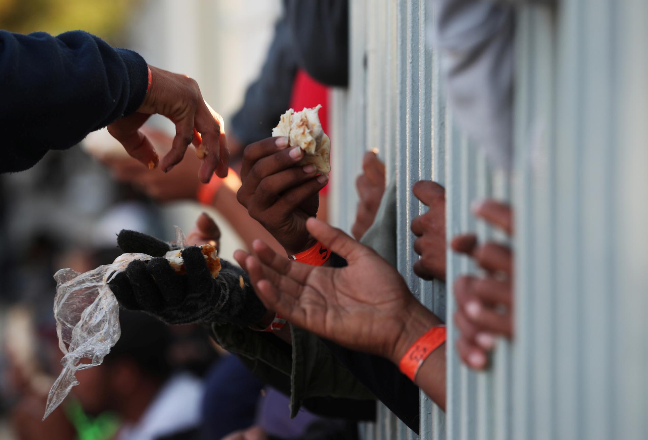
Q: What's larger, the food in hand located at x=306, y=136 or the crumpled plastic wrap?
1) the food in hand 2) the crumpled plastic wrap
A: 2)
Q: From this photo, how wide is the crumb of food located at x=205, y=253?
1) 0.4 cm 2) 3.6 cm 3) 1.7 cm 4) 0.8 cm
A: 2)
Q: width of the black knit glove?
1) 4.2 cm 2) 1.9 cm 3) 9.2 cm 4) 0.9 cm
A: 3)
